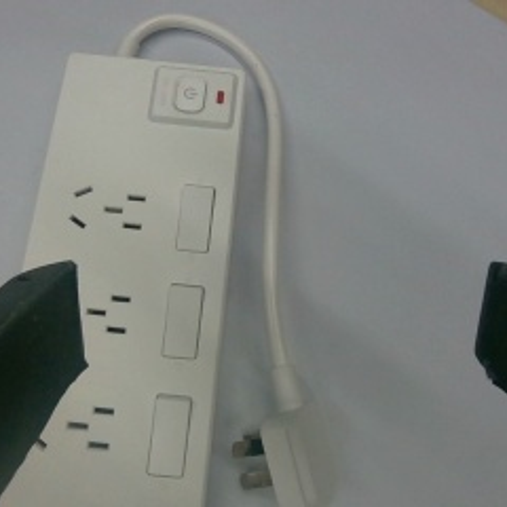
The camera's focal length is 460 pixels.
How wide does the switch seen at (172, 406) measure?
13 millimetres
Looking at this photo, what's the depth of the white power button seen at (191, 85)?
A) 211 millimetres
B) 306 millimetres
A)
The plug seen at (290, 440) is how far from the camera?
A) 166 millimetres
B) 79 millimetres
A)
